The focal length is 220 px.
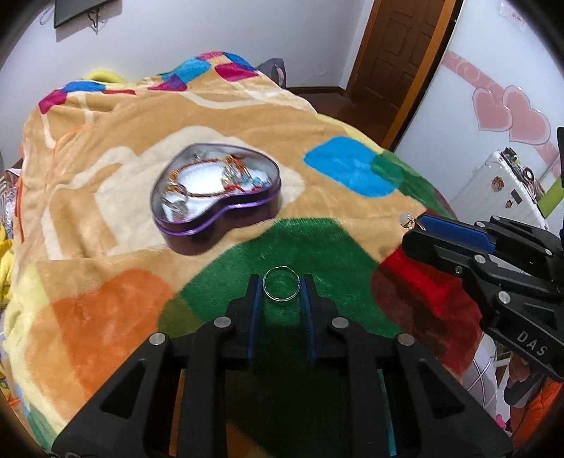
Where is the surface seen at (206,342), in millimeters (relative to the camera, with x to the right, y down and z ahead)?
(-27, 41, 66)

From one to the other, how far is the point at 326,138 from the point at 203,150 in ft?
0.49

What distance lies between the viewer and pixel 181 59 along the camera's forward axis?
918mm

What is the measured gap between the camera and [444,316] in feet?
0.43

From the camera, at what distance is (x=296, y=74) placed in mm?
1496

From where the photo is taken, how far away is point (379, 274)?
148 mm

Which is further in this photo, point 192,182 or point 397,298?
point 192,182

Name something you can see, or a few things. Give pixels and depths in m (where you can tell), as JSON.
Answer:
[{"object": "white suitcase", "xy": [493, 183]}, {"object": "patchwork blanket", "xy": [105, 197], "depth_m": 0.158}, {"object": "thin silver ring", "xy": [281, 299]}, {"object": "purple heart-shaped tin", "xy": [218, 220], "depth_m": 0.142}]

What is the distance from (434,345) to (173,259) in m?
0.21

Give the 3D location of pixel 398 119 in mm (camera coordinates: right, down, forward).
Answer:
(621, -580, 940)

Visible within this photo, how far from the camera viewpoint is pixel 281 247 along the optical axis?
15.4cm

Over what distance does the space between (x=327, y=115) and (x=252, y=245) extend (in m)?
1.71

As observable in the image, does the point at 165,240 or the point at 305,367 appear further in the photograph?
the point at 165,240

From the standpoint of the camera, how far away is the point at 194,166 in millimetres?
180

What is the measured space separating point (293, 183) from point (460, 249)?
151 millimetres

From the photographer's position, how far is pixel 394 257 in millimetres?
156

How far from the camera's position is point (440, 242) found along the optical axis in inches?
3.74

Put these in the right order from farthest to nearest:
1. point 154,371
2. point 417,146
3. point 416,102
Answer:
point 417,146 > point 416,102 > point 154,371
